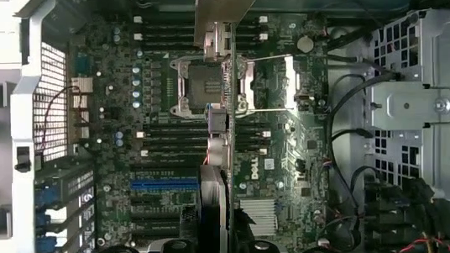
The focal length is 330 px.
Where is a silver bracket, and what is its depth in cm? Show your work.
Location: (407, 105)
Edges: (413, 81), (413, 129)
Apparent span = 129 - 81 = 48 px
Real span ≈ 4.7 cm
Distance = focal length × real span / apparent span = 330 × 4.7 / 48 = 32.3 cm
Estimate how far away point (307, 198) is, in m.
0.41
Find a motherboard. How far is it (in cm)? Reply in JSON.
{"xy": [148, 86], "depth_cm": 39.9}
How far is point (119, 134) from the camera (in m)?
0.39
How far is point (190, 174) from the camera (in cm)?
39.9
